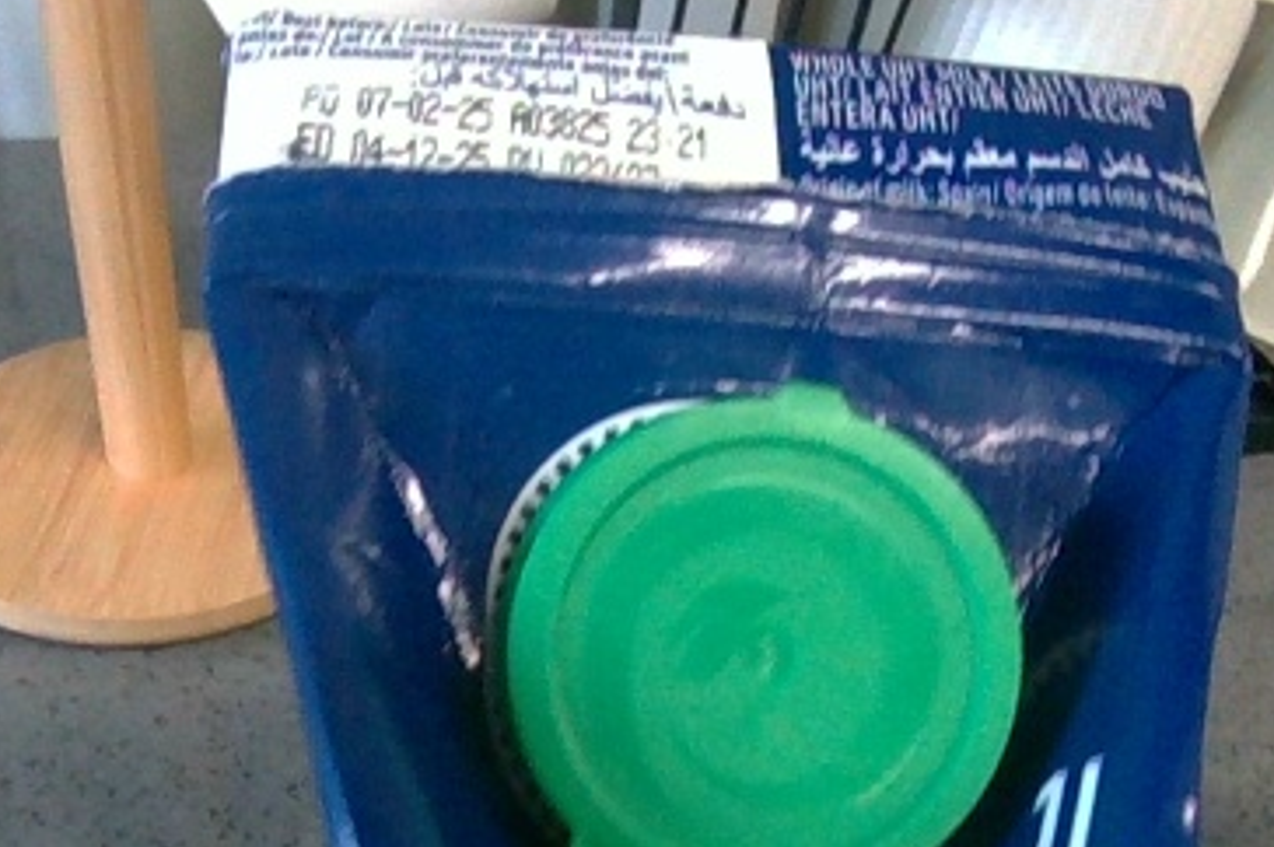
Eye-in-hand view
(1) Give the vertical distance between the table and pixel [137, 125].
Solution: Its height is 10.7 centimetres.
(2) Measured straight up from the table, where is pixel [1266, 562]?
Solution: It's 0.0 centimetres up.
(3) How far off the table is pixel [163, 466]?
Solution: Its height is 1.6 centimetres.
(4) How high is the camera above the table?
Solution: It's 23.1 centimetres up.
